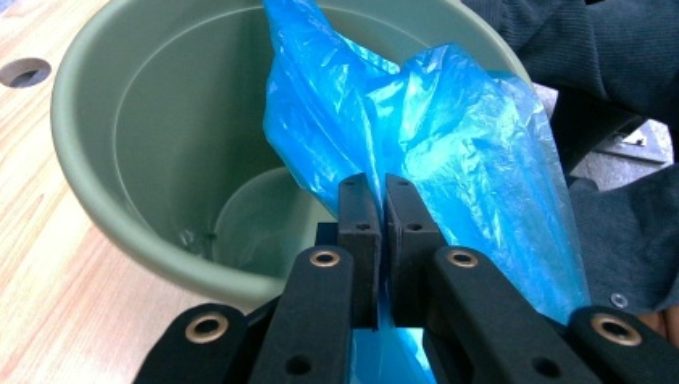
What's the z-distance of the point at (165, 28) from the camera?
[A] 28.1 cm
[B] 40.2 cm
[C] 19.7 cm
[C]

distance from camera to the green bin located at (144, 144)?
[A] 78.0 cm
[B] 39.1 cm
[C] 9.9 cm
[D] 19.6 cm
[D]

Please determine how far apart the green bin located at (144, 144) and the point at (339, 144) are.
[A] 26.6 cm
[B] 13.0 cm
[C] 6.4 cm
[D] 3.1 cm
[B]

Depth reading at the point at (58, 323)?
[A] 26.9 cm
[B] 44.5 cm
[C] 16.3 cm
[A]

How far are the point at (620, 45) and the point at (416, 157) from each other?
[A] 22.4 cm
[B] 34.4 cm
[B]

